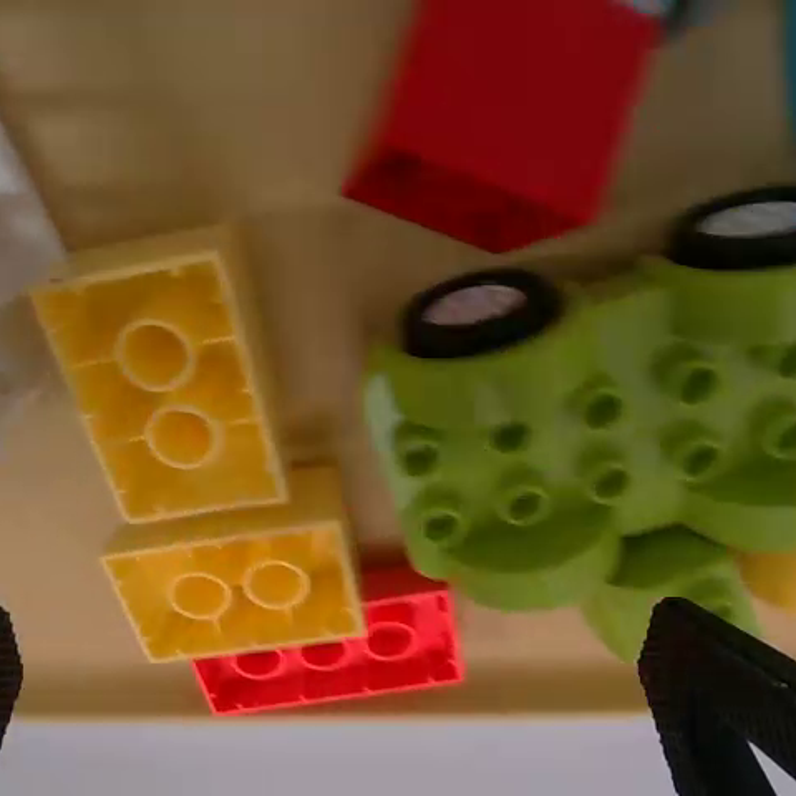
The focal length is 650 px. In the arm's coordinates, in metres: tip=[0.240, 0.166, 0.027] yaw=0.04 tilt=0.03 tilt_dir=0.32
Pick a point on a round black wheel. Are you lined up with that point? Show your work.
Round black wheel: pixel (486, 310)
Going straight down, the gripper lands at: (325, 474)
Gap right in the picture ≈ 0.028 m
Gap up in the picture ≈ 0.037 m
Picture right, in the arm's axes = (cos(yaw), sin(yaw)) = (cos(0.04), sin(0.04)) = (0.999, 0.040)
Picture up, in the arm's axes = (-sin(yaw), cos(yaw)) = (-0.040, 0.999)
Move = gap right × picture right + gap up × picture up = 0.028 × (0.999, 0.040) + 0.037 × (-0.040, 0.999) = (0.026, 0.038) m
Target = tip + move = (0.240, 0.166) + (0.026, 0.038) = (0.266, 0.204) m
Length of the move = √(0.026² + 0.038²) = 0.046 m
Lined up (within 0.02 m)? 0.046 ≥ 0.02, so no
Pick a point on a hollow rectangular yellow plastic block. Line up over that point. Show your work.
Hollow rectangular yellow plastic block: pixel (254, 579)
Going straight down, the gripper lands at: (325, 474)
Gap right in the picture ≈ -0.016 m
Gap up in the picture ≈ -0.021 m
Picture right, in the arm's axes = (cos(yaw), sin(yaw)) = (cos(0.04), sin(0.04)) = (0.999, 0.040)
Picture up, in the arm's axes = (-sin(yaw), cos(yaw)) = (-0.040, 0.999)
Move = gap right × picture right + gap up × picture up = -0.016 × (0.999, 0.040) + (-0.021) × (-0.040, 0.999) = (-0.015, -0.022) m
Target = tip + move = (0.240, 0.166) + (-0.015, -0.022) = (0.225, 0.144) m
Length of the move = √((-0.015)² + (-0.022)²) = 0.027 m
Already lined up (within 0.02 m)? 0.027 ≥ 0.02, so no
